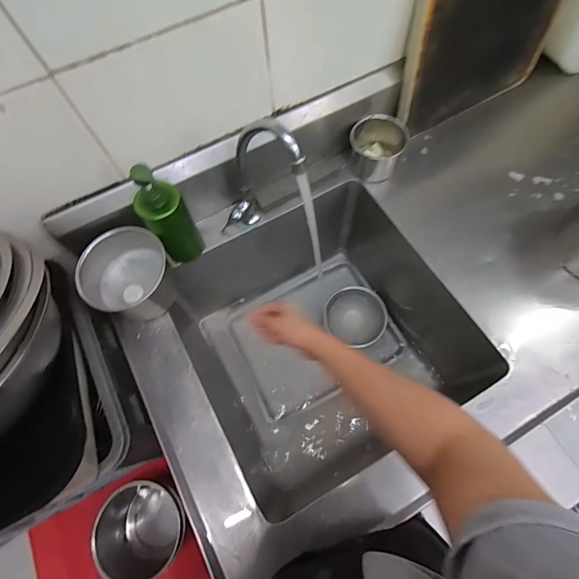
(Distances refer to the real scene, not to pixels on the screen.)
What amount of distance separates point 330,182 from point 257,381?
1.819ft

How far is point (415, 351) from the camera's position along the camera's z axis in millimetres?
961

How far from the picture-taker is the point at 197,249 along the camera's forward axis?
0.730 metres

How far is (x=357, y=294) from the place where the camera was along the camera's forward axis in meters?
0.969

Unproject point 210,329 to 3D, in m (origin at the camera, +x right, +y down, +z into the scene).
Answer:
(-0.227, 0.115, 1.001)

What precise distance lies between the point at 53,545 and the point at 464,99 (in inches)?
54.70

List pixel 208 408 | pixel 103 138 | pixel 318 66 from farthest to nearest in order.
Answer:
pixel 318 66, pixel 208 408, pixel 103 138

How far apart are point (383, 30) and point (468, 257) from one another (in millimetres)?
484

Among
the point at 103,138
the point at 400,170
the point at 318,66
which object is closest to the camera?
the point at 103,138

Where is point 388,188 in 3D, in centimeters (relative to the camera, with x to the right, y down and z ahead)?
(23.4, -24.0, 82.0)

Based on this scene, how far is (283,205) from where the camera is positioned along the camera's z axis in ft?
2.496

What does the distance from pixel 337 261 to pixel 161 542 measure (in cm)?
83.7

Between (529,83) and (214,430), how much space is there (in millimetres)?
1137

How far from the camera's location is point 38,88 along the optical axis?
446 millimetres

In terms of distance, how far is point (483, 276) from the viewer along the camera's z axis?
712 millimetres

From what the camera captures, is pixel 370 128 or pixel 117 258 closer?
pixel 117 258

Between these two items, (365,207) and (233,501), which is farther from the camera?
(365,207)

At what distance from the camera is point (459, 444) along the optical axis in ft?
1.092

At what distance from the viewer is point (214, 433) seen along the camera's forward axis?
614mm

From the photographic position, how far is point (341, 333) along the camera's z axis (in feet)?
3.262

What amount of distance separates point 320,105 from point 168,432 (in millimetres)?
686

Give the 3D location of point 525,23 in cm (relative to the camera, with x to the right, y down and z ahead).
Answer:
(49.6, -55.9, 72.7)

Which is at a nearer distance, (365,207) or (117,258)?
(117,258)
